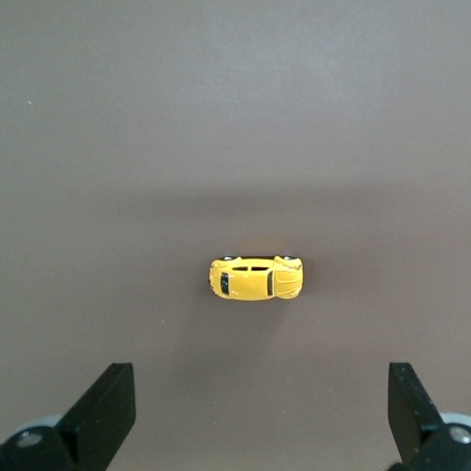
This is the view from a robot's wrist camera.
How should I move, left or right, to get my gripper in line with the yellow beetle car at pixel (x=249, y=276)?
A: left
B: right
A
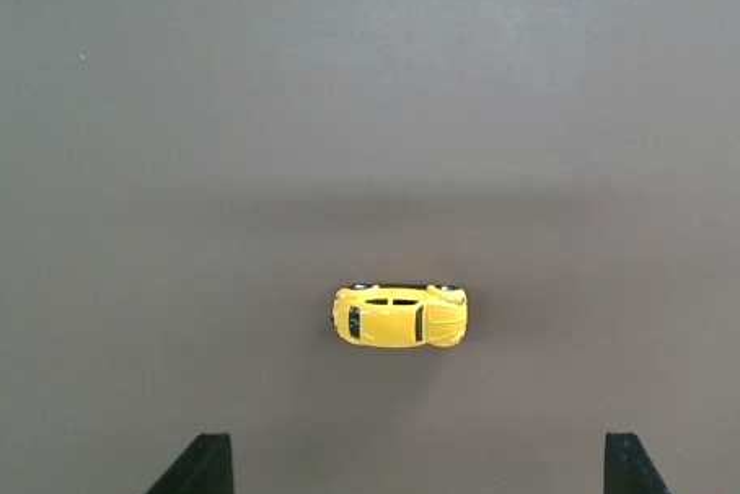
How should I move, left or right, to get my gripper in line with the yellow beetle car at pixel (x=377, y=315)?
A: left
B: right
A
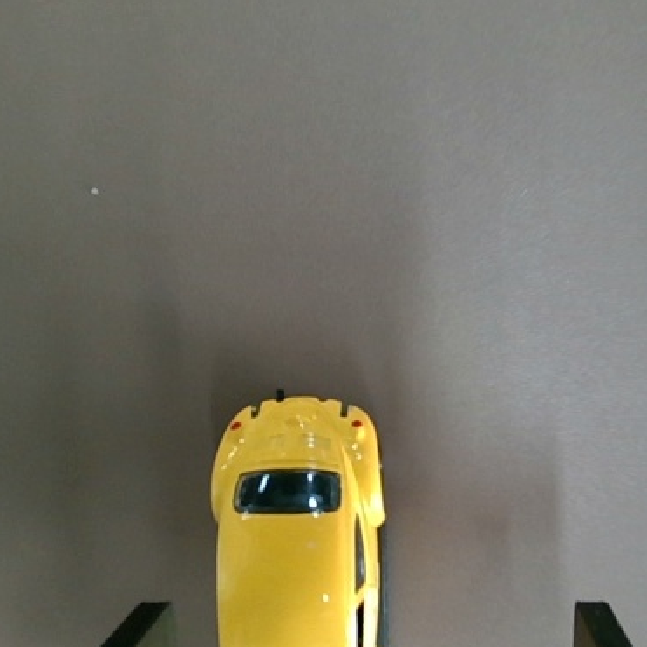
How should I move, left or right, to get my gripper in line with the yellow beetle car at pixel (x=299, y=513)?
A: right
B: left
B
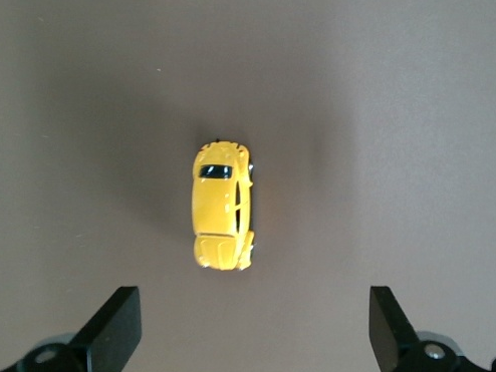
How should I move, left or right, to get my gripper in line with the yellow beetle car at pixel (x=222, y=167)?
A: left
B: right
A
